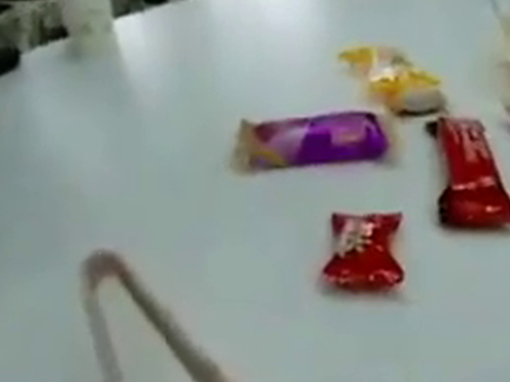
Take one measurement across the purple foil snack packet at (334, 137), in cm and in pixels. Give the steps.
Real span ≈ 8.4 cm
Endpoints: (237, 146), (389, 133)
Apparent span = √((389 − 237)² + (146 − 133)²) = 153 px
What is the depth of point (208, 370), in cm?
14.2
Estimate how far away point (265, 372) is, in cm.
13.8
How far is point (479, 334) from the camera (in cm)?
12.8
